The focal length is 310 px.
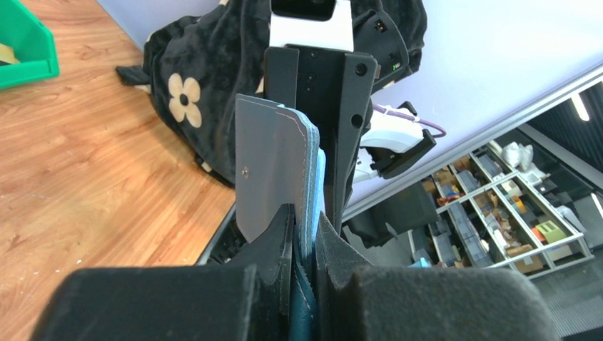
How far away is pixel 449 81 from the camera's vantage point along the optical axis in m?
0.752

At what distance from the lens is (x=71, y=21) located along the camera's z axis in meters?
0.631

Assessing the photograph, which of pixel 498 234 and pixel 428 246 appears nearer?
pixel 498 234

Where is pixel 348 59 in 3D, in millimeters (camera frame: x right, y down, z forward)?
(29, -69, 191)

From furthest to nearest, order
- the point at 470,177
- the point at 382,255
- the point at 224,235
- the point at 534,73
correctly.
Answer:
the point at 470,177 > the point at 382,255 > the point at 534,73 > the point at 224,235

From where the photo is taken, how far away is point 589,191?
4.167m

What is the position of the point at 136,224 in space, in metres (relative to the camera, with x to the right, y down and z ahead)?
(-0.271, 0.089, 0.508)

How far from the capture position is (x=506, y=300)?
3.1cm

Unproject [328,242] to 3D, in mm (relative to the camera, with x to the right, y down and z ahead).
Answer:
(9, 22, 96)

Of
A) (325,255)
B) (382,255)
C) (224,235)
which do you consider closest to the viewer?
(325,255)

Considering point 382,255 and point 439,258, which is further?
point 439,258

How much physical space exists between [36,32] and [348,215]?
2.696 feet

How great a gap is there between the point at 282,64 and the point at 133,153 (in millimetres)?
493

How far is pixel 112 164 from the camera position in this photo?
0.530 meters

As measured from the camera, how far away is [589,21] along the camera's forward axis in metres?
0.645

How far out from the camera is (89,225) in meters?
0.447

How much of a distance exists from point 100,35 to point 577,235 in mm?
5023

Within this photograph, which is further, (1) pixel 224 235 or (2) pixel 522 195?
(2) pixel 522 195

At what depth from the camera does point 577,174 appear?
174.19 inches

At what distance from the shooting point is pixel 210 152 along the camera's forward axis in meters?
0.680

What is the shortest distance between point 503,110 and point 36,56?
97.1 cm

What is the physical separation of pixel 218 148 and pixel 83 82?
0.886ft

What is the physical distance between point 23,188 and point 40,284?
0.131m
